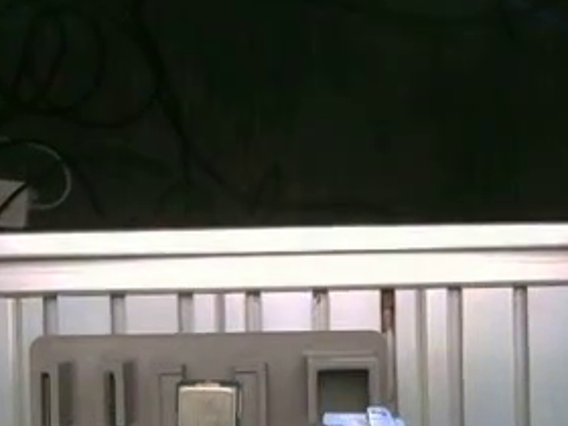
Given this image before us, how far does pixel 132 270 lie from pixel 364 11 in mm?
965

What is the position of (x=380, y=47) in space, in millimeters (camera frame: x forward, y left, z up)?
(1340, -160, 268)

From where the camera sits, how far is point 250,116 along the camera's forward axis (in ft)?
4.377

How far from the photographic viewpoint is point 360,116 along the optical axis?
133.1cm

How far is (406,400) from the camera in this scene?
467 mm

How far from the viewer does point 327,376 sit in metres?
0.451

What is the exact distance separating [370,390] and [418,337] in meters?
0.057

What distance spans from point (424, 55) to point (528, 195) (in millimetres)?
287

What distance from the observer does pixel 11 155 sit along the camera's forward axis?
1.341 metres

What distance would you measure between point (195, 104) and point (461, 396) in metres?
0.948

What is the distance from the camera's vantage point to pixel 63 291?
47.9cm

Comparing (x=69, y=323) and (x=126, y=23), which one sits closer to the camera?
(x=69, y=323)

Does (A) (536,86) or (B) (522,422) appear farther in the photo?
(A) (536,86)

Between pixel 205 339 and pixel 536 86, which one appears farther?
pixel 536 86

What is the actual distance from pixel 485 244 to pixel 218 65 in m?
0.933

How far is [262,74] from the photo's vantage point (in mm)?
1340

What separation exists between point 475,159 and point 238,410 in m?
0.958

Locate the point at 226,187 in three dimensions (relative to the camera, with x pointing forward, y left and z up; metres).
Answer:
(1.324, 0.092, 0.039)

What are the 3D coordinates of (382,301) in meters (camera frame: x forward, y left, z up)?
(0.478, -0.059, -0.053)

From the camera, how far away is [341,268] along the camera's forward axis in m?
0.476

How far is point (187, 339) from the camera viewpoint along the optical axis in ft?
1.527
